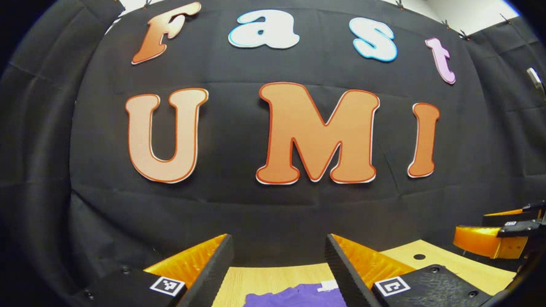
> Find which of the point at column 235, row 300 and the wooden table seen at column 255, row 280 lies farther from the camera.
Probably the wooden table seen at column 255, row 280.
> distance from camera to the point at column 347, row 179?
About 559 millimeters from the camera.
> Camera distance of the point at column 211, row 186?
Estimated at 556 millimeters.
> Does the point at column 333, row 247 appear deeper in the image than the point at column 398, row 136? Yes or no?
No.
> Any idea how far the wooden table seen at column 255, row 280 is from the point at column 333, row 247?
roughly 623 millimeters
